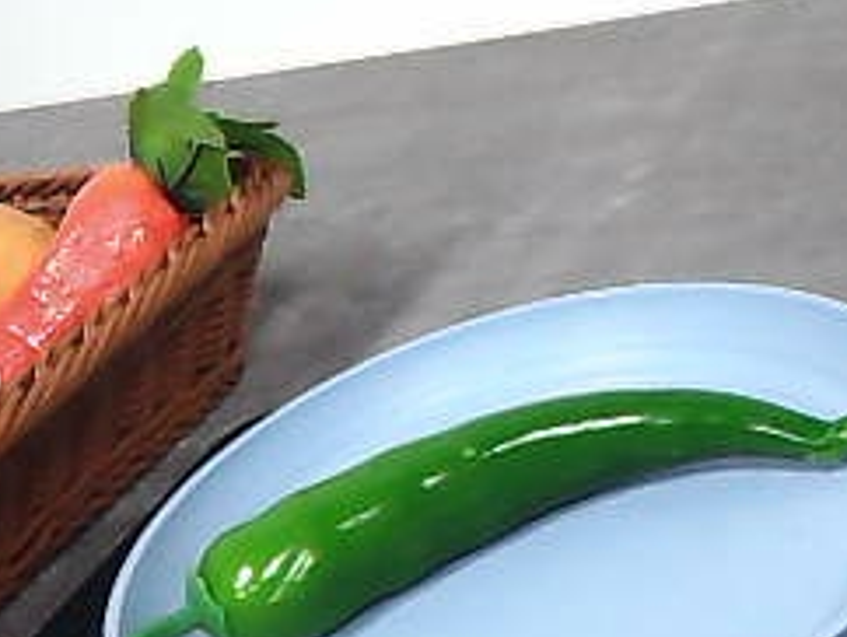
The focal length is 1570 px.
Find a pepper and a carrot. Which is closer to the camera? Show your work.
Pepper: at (369, 530), depth ≈ 36.6 cm
Carrot: at (120, 222), depth ≈ 48.2 cm
Comparison: 36.6 < 48.2
Closer: pepper
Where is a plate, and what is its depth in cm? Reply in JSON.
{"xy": [680, 600], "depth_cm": 35.1}
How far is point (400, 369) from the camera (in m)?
0.434
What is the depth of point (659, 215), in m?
0.561
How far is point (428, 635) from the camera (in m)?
0.364
